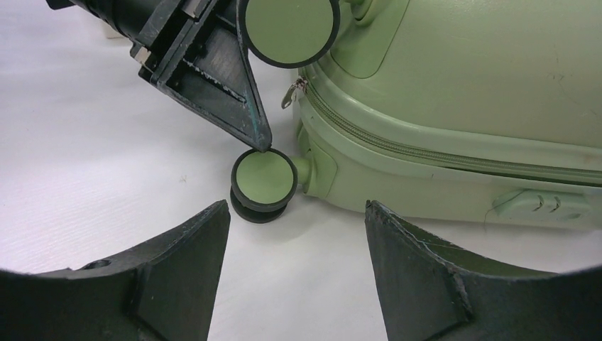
### If you read the photo like a line of Hebrew text, does the zip at x=586, y=177 come after or before the middle?
(A) after (B) before
B

### With the gripper at the image centre, which of its sides is less likely to bump the sage-green suitcase at x=448, y=108, left or right?
(A) left (B) right
A

### To tow the sage-green suitcase at x=448, y=108 closer to the centre of the photo, which side of it should the rope be tied to, left or right?
(A) left (B) right
A

### If a wipe transition reveals the image starting from the right edge, is the gripper revealed before or after the zip at x=586, y=177?
(A) before (B) after
B

